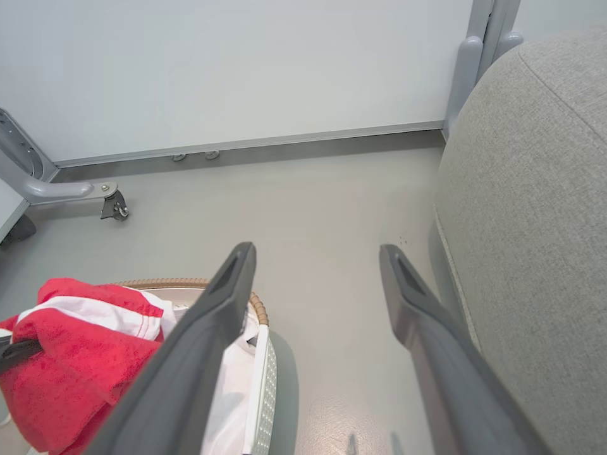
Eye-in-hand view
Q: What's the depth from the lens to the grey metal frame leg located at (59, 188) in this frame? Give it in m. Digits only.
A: 0.656
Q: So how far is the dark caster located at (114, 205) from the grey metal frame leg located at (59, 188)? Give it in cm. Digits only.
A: 12.9
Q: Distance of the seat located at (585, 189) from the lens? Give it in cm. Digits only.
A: 18.8
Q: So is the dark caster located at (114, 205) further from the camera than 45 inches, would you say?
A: No.
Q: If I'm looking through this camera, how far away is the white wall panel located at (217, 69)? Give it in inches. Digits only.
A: 22.3
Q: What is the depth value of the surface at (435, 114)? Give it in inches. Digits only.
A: 24.2
